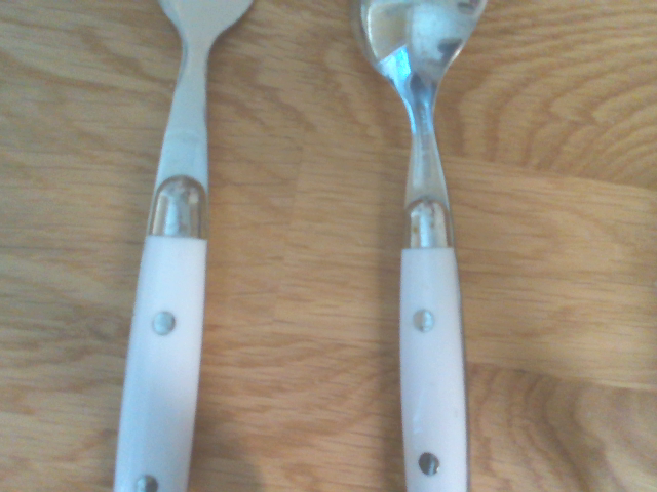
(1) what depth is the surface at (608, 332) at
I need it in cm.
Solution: 15.8 cm.
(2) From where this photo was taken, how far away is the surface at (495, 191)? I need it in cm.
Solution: 15.8 cm.
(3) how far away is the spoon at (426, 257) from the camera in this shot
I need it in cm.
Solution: 14.3 cm.
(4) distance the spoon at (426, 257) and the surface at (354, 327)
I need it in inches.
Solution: 1.0 in.
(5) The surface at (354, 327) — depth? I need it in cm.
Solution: 15.4 cm.
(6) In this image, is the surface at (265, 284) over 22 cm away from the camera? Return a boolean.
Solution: False
